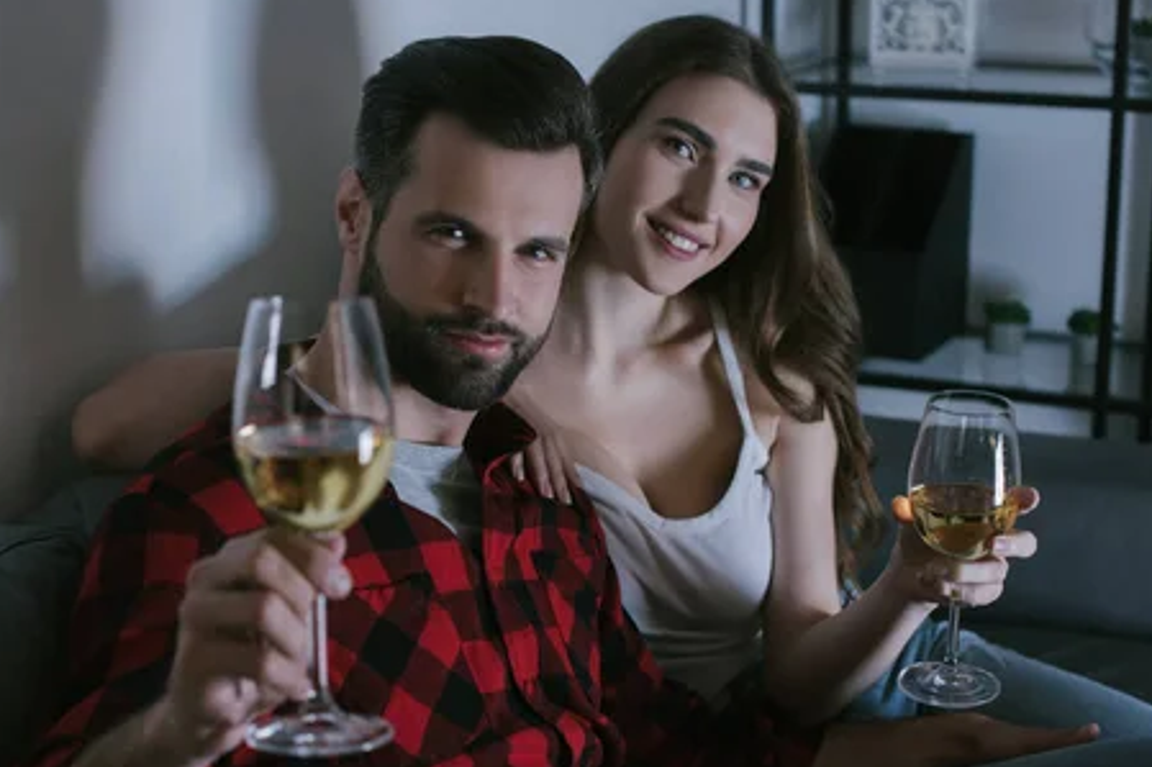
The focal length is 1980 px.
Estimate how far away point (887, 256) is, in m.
3.369
